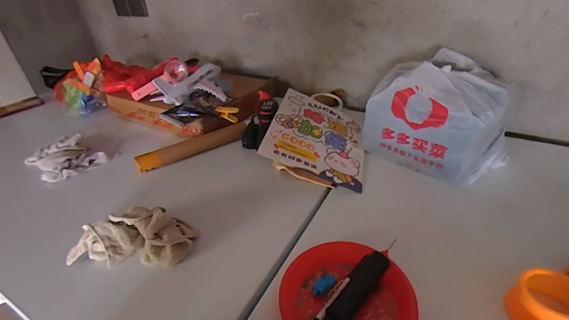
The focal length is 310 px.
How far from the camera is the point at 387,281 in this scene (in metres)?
0.404

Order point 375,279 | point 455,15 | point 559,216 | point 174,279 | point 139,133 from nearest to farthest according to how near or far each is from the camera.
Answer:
point 375,279, point 174,279, point 559,216, point 455,15, point 139,133

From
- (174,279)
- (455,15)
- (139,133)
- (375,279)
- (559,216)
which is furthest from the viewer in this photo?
(139,133)

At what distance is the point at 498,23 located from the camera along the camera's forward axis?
2.110 feet

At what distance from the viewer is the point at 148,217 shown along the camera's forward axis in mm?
474

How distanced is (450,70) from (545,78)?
251 millimetres

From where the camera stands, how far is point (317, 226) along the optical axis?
517mm

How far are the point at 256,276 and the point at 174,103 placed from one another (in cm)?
50.0

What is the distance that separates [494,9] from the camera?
0.637m

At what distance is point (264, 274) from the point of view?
45.0 cm

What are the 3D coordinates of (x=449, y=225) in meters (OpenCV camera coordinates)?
(0.300, 0.119, 0.564)

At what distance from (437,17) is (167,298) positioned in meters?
0.765

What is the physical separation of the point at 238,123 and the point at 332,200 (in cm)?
31.9

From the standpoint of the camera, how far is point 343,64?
858 millimetres

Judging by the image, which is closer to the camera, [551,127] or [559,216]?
[559,216]

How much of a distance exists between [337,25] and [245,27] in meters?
0.340

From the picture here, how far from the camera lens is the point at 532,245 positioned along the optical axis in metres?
0.517

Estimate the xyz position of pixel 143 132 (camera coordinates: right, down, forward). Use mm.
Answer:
(-377, -74, 832)

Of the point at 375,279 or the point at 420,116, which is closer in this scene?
the point at 375,279

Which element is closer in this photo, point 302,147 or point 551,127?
point 302,147

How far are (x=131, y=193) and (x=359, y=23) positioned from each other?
678 millimetres

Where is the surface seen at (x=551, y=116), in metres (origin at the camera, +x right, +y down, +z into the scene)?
(0.581, -0.095, 0.675)

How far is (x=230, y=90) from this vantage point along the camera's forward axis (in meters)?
0.865
